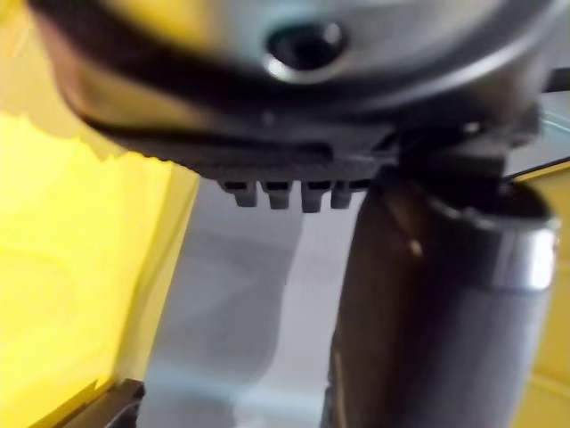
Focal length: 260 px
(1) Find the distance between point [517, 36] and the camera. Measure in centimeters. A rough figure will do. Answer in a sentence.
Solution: The depth of point [517, 36] is 4 centimeters.
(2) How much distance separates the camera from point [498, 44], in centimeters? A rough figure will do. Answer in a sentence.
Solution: Point [498, 44] lies at roughly 4 centimeters from the camera.
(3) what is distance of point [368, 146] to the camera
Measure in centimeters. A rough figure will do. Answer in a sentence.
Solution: From the viewpoint of this photo, point [368, 146] is 5 centimeters away.
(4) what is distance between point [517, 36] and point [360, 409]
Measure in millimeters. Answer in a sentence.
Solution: The estimated distance from point [360, 409] to point [517, 36] is 84 millimeters.
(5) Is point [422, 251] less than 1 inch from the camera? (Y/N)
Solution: N
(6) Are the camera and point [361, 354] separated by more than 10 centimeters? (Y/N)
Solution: N
